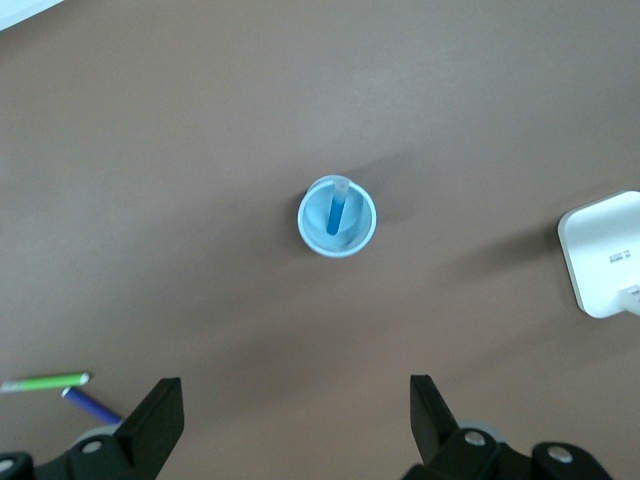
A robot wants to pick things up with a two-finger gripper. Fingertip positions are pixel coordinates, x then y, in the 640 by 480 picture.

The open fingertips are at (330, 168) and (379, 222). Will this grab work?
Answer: Yes

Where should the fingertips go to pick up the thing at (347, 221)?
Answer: [[320, 219], [366, 172]]

